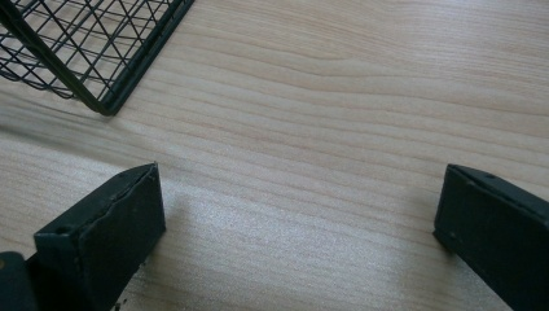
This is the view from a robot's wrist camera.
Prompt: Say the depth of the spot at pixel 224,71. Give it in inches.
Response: 5.0 inches

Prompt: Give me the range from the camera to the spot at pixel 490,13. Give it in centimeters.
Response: 14.4 centimeters

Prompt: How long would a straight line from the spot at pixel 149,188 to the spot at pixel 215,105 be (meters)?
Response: 0.053 meters

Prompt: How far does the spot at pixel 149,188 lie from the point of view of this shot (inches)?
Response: 3.0 inches

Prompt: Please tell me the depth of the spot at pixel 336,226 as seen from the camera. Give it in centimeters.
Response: 9.6 centimeters

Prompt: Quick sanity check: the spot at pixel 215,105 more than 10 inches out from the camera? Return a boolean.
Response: false

